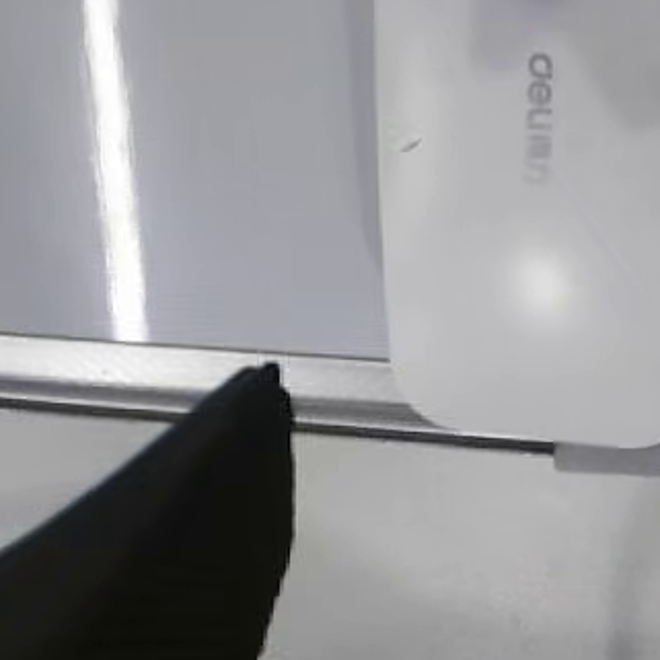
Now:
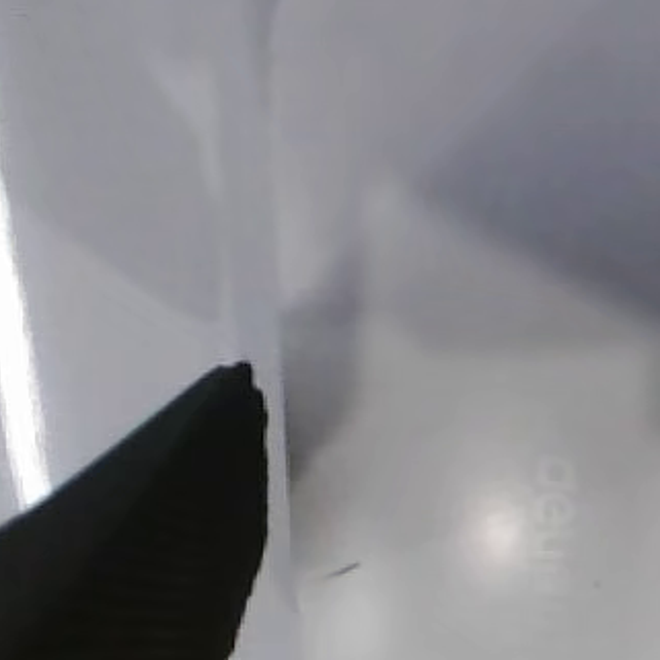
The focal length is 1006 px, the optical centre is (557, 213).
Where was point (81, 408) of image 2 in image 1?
[239, 136]
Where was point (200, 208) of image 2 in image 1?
out of view
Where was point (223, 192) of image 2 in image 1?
out of view
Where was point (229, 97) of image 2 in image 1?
out of view
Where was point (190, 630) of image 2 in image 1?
on the gripper
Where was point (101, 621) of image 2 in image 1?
on the gripper
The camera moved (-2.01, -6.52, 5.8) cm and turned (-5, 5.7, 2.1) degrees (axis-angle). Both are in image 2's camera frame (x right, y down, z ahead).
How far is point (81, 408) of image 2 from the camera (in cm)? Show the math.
In image 1: (239, 136)
Lens distortion: small
Without the rotation = (239, 136) rotated by (5, -5.7, -2.1) degrees = (116, 56)
Shift in y = 56 - 408 = -352 px
Pixels from centre = 56 - 213 = -157 px
Depth = (focal length * move down - pixels from centre * move ahead) / shift = (1006 * (-6.52) - (-157) * 5.8) / (-352) = (-6559.12 - (-910.6)) / (-352) = -5648.52 / (-352) = 16.0 cm
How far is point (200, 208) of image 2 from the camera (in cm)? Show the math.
In image 1: out of view, so can't triangulate
Depth: about 14.9 cm
